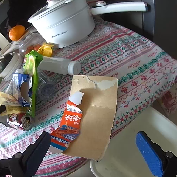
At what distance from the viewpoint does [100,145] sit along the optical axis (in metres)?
0.179

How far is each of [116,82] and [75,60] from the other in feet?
0.589

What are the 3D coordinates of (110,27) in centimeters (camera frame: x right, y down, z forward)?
(8.3, -24.3, 37.4)

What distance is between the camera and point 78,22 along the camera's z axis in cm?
32.3

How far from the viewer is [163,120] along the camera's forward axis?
21.4 cm

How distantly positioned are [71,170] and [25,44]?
0.540 meters

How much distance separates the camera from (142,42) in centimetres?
29.6

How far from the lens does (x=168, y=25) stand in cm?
31.4

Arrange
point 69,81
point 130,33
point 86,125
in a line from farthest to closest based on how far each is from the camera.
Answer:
1. point 130,33
2. point 69,81
3. point 86,125

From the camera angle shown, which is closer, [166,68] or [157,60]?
[166,68]

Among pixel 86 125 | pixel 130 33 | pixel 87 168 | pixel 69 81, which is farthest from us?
pixel 87 168

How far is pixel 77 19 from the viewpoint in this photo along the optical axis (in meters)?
0.313

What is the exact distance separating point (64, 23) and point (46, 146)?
346 mm

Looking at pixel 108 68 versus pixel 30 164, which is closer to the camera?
pixel 30 164

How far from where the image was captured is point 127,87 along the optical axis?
23.5cm

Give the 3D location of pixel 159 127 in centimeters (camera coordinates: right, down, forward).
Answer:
(19.9, 10.4, 23.9)

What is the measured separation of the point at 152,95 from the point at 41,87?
26.6 centimetres

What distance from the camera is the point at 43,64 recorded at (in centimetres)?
33.4

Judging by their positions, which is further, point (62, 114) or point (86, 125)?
point (62, 114)

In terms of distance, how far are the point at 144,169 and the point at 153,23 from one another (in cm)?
58.2

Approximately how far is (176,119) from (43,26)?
69.9cm

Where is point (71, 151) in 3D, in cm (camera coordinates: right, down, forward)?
(-3.1, 10.7, 16.2)

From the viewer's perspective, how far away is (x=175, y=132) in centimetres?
19.2
